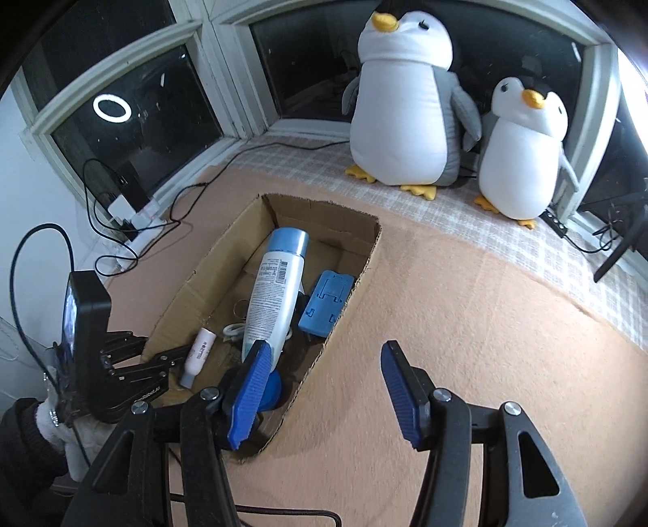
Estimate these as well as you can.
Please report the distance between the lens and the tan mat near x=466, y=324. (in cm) 23.3 centimeters
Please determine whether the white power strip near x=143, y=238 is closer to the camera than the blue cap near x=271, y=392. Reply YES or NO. NO
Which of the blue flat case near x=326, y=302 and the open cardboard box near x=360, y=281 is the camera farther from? the blue flat case
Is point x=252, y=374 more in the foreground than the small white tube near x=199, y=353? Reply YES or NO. YES
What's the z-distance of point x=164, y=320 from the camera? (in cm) 23.0 centimeters
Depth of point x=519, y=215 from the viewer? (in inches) 10.5 inches
